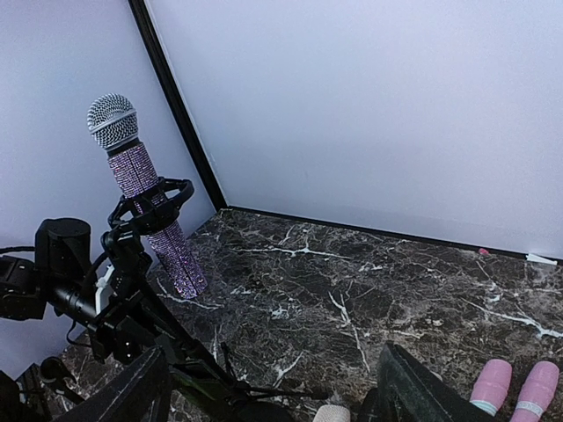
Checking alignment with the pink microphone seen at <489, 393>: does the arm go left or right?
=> right
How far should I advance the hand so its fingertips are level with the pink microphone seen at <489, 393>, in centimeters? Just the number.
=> 6.4
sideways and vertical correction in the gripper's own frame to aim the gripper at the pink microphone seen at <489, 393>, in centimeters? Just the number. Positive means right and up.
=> [24.5, -20.2]
